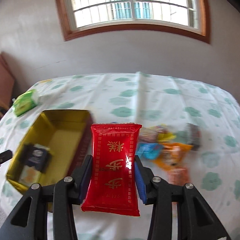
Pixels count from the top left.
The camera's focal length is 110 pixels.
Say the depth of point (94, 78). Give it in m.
0.525
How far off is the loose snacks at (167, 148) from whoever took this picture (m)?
0.206
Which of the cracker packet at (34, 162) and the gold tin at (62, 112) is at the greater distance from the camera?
gold tin
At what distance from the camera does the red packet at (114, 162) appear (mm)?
111
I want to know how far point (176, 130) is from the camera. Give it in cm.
27.1
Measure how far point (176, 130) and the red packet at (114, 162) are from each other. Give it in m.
0.222
